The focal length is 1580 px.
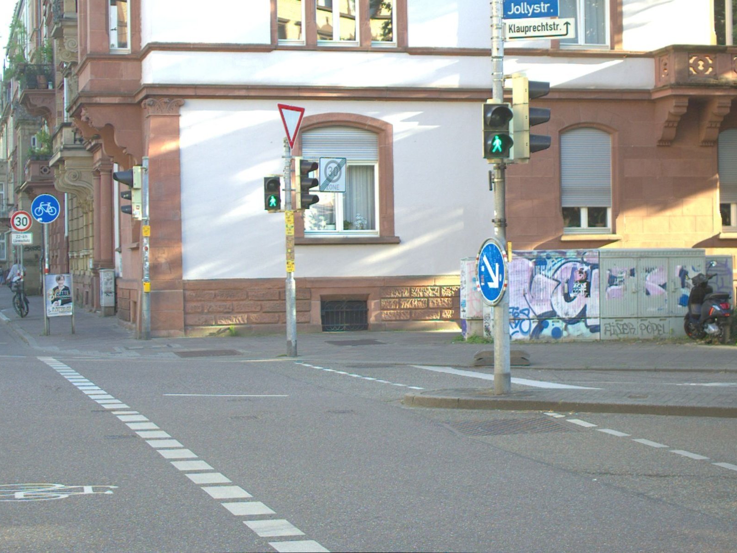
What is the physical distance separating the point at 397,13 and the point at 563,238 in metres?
8.07

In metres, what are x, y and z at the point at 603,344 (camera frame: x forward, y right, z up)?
(27.17, 4.04, -1.15)

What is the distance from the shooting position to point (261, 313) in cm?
3097

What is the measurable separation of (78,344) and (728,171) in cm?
1401

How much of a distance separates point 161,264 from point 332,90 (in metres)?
4.83

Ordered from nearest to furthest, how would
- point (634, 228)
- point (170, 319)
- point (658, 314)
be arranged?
point (658, 314), point (170, 319), point (634, 228)

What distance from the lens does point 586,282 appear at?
28.0 m

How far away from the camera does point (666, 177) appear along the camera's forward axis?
108ft

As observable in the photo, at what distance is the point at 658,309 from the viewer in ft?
92.7

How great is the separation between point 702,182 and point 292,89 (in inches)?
353

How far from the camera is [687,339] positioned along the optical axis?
2757 cm

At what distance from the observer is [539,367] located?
2374 centimetres

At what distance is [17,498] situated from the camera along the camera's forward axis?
32.6 ft

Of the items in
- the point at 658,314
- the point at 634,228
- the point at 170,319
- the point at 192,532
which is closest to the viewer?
the point at 192,532

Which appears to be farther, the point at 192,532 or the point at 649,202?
the point at 649,202

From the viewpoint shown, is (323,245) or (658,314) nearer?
(658,314)

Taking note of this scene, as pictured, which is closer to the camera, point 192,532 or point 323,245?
point 192,532

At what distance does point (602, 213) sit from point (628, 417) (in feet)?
71.6

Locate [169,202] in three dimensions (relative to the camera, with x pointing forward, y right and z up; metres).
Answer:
(30.52, -3.85, 1.43)

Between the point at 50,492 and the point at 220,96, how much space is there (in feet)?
69.3

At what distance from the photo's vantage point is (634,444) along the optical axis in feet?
41.8

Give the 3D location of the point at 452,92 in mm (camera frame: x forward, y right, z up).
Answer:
(31816, 1686, 3685)

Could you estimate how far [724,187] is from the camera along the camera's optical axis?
3329 centimetres
